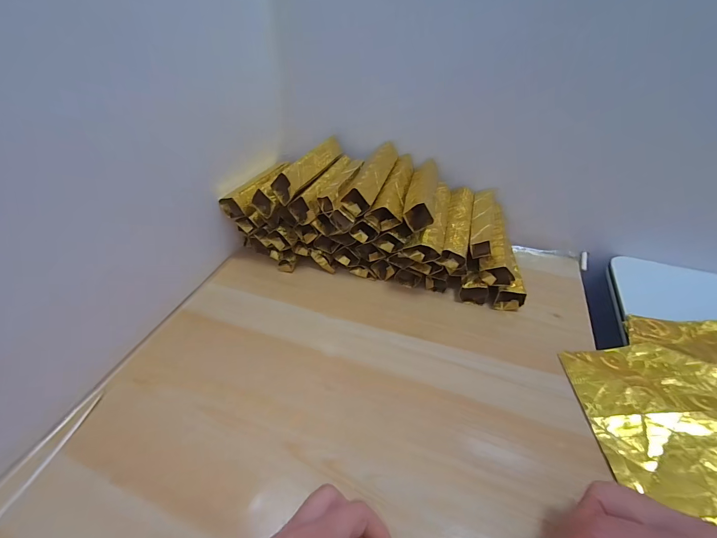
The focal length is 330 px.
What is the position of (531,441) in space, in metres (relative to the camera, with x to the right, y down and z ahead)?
(0.145, 0.144, 0.273)

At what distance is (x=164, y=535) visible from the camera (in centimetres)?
22.8

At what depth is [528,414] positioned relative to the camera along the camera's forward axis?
0.292 metres

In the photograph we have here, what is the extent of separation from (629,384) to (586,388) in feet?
0.114

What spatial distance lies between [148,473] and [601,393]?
1.277 ft

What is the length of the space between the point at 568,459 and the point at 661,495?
0.191 ft

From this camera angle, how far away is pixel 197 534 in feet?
0.750

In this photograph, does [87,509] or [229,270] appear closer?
[87,509]

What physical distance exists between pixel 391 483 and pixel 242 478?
0.380 feet

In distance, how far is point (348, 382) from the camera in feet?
1.024

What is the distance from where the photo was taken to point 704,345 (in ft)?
1.006

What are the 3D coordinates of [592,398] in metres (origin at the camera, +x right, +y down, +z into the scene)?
(0.209, 0.115, 0.292)

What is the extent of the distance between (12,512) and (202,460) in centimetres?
13.6

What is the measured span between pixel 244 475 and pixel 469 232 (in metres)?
0.328

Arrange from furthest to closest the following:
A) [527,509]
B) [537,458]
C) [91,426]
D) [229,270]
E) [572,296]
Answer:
[229,270] → [572,296] → [91,426] → [537,458] → [527,509]

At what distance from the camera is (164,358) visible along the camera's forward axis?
340 millimetres

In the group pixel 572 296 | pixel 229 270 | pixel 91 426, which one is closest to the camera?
pixel 91 426

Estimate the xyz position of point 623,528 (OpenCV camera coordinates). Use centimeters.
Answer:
(13.6, 13.3, 16.8)

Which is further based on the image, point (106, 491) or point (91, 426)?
point (91, 426)

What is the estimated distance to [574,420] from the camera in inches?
11.17

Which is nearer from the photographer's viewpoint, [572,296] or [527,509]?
[527,509]

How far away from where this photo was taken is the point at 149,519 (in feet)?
0.773

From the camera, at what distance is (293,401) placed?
0.303m
